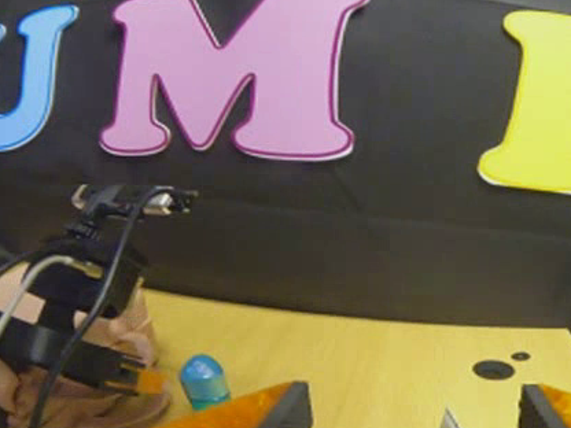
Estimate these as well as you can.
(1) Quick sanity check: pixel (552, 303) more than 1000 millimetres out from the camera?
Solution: No
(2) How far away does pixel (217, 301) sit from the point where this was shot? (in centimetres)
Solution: I'd say 67.3 centimetres.
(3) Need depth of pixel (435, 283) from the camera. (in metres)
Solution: Close to 0.555 metres.
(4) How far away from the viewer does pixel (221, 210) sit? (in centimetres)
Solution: Somewhere near 59.2 centimetres.
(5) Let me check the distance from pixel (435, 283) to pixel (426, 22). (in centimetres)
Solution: Roughly 40.2 centimetres in a straight line.
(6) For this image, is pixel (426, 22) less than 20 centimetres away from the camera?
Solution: No
